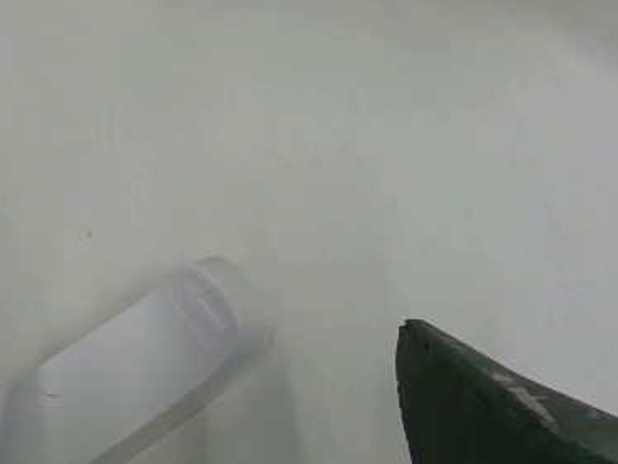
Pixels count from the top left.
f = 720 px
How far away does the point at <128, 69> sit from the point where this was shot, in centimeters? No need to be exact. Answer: 25 cm
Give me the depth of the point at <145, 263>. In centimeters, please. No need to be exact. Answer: 21 cm
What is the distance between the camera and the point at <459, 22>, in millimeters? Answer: 282 mm
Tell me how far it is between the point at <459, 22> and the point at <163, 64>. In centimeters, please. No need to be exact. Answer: 11 cm
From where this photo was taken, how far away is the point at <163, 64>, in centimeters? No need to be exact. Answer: 25 cm
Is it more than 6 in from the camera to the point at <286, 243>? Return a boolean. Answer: True
